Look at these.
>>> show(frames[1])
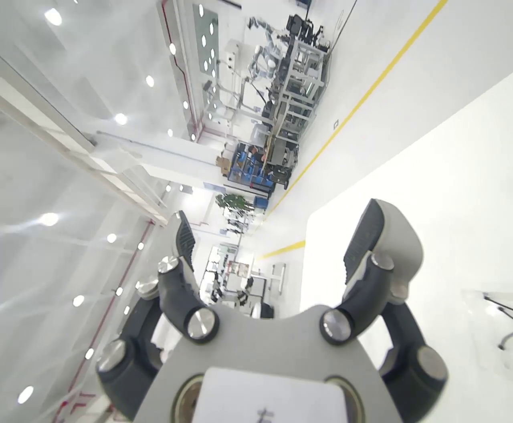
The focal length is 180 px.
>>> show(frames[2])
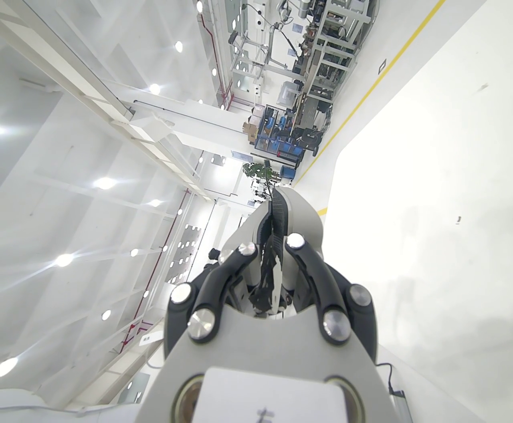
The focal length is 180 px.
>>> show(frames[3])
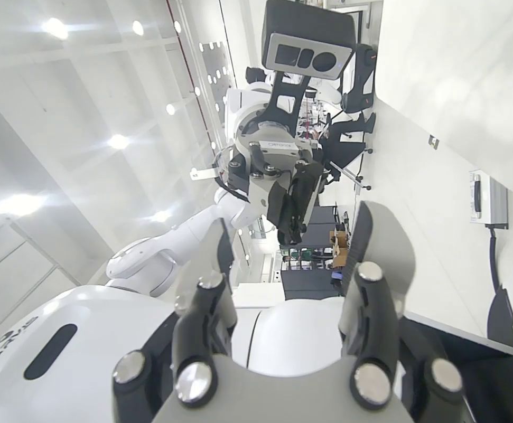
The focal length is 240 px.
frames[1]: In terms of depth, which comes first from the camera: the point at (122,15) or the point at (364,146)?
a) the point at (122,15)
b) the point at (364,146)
b) the point at (364,146)

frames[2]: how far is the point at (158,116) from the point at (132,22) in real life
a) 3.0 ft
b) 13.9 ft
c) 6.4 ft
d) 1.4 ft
c) 6.4 ft

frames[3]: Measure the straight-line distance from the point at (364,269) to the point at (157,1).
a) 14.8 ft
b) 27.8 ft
b) 27.8 ft

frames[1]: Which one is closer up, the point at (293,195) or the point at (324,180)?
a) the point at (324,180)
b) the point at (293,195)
a) the point at (324,180)

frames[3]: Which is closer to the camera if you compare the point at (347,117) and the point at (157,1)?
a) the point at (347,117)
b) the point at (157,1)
a) the point at (347,117)

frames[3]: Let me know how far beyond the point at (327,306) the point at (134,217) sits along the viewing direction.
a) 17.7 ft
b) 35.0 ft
a) 17.7 ft

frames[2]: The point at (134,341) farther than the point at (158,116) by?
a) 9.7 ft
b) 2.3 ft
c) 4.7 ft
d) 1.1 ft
c) 4.7 ft

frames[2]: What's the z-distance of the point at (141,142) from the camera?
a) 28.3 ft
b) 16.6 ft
b) 16.6 ft

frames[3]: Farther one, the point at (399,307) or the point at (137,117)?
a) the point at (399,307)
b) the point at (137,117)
b) the point at (137,117)

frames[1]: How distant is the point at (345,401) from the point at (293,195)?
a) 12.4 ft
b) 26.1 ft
a) 12.4 ft

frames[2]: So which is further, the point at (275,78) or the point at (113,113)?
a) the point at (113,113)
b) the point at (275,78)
b) the point at (275,78)

